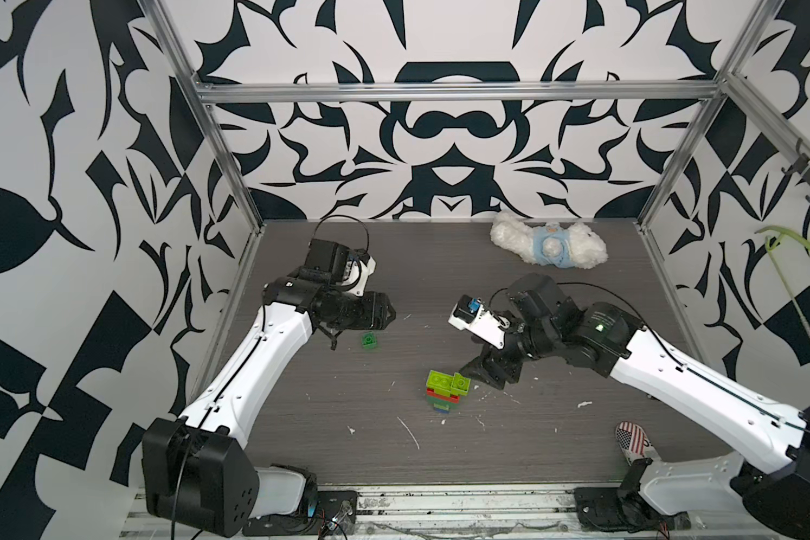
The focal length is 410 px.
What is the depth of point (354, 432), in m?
0.850
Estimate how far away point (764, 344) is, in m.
0.786
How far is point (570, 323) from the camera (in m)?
0.556
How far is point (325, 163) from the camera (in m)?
1.130
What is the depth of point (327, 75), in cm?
92.9
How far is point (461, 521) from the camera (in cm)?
74.5
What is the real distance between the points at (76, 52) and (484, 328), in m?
0.820
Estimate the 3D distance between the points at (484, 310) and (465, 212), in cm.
66.1
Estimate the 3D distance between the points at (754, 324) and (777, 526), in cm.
53.5
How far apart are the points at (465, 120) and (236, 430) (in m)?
0.854
